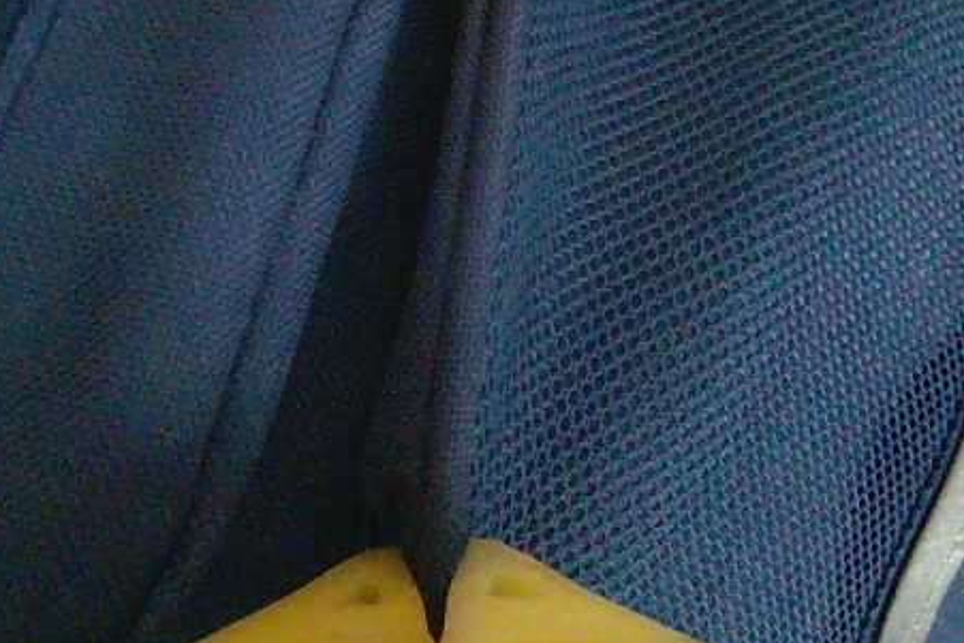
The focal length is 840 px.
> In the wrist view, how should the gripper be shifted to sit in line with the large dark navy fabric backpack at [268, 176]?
2.0 cm left, then 4.2 cm up
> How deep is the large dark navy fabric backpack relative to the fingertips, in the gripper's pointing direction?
About 2.3 cm
